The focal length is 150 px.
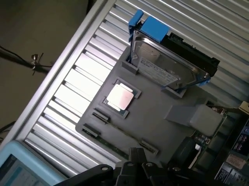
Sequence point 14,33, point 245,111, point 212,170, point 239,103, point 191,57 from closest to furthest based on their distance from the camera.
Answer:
point 191,57
point 245,111
point 212,170
point 239,103
point 14,33

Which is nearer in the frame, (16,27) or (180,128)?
(180,128)

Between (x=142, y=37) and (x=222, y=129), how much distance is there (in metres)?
0.266

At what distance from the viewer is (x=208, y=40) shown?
12.89 inches

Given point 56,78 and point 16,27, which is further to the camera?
point 16,27

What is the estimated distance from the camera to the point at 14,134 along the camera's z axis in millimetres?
315

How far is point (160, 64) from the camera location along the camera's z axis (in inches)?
7.93

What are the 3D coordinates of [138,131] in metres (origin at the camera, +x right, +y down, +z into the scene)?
(0.028, 0.073, 0.306)

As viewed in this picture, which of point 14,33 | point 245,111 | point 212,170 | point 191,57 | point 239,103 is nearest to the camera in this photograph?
point 191,57

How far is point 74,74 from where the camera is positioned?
0.323 m

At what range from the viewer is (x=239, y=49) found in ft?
1.061

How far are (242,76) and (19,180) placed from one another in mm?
485

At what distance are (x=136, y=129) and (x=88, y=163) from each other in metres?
0.121

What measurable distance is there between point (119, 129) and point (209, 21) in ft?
0.990

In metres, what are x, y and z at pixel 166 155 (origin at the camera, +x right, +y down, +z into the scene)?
(0.084, 0.120, 0.301)

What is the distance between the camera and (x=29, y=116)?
1.068ft

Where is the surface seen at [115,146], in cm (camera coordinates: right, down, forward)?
(-1.7, 10.3, 30.5)

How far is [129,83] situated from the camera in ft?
1.026

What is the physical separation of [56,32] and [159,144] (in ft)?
4.226

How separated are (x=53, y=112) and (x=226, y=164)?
35.6cm

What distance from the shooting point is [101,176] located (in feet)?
0.313

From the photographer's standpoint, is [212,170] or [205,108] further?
[212,170]

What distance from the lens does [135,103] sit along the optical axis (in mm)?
310
